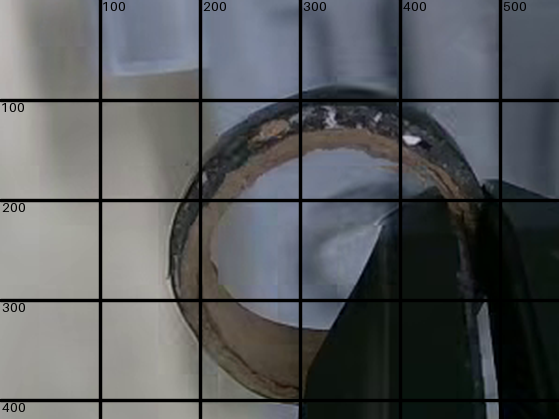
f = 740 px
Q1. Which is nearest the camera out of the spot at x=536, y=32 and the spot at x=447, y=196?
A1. the spot at x=447, y=196

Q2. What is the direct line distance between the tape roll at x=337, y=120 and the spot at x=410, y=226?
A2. approx. 14 mm

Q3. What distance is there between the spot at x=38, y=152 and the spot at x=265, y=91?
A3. approx. 51 mm

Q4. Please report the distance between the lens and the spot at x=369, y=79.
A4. approx. 159 mm

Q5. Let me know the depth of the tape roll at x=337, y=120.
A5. approx. 82 mm

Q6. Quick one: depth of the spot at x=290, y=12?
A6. approx. 160 mm

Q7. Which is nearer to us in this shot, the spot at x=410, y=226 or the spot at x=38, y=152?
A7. the spot at x=410, y=226

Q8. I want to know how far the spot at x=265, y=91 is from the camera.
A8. approx. 159 mm

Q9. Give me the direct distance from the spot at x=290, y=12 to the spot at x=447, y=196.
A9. approx. 86 mm

